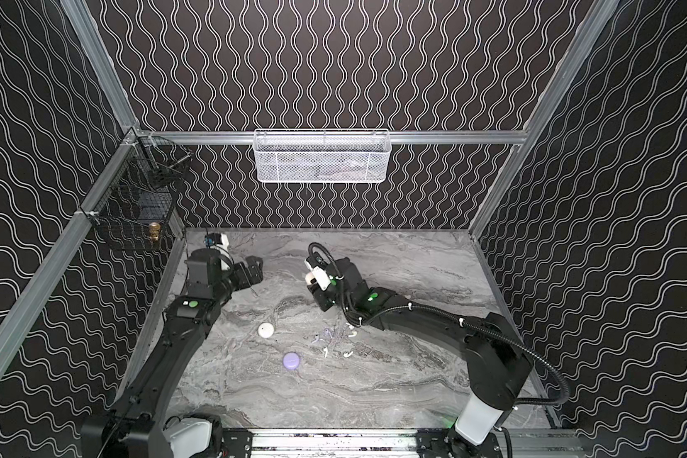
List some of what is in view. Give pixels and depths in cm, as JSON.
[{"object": "small brass object", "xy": [155, 227], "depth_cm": 83.4}, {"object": "black wire basket", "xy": [135, 203], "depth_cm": 94.3}, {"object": "white wire mesh basket", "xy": [349, 159], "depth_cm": 96.3}]
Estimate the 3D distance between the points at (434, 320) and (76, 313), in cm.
79.1
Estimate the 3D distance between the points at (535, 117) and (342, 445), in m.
1.051
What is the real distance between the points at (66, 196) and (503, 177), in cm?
124.4
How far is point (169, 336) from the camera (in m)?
0.518
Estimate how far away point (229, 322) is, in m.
0.980
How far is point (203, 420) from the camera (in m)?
0.657
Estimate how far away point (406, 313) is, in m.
0.583
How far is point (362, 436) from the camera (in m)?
0.792
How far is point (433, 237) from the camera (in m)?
1.208
